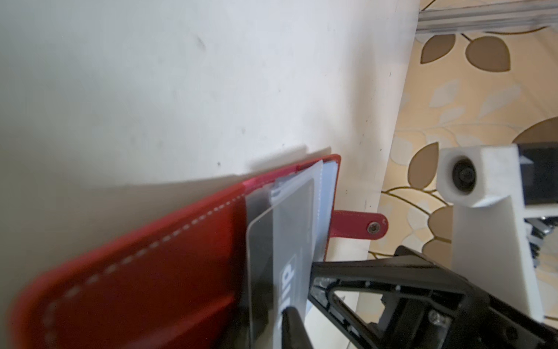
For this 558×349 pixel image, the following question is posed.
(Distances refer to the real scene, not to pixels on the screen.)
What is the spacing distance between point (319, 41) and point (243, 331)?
4.46 inches

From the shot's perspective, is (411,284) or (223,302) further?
(411,284)

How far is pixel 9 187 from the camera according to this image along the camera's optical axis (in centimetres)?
3.3

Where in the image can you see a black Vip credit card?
[261, 251]

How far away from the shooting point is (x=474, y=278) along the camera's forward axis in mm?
158

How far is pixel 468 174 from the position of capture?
14.9 cm

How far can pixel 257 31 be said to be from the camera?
7.1 cm

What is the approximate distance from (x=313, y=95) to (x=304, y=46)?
0.96 inches

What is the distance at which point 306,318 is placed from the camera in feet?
0.627

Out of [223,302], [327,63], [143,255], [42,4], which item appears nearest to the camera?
[42,4]

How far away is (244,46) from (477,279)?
0.183 m

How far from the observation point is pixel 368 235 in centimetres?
19.5

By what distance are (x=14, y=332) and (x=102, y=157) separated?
29 millimetres

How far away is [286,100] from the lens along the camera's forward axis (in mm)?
96

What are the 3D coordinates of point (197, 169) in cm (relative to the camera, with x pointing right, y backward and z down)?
(-2.1, -6.3, -0.1)

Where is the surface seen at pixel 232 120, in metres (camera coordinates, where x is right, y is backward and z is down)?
(-0.013, -0.070, -0.014)

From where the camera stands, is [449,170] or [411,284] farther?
[449,170]

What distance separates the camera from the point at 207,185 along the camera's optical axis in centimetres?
6.8
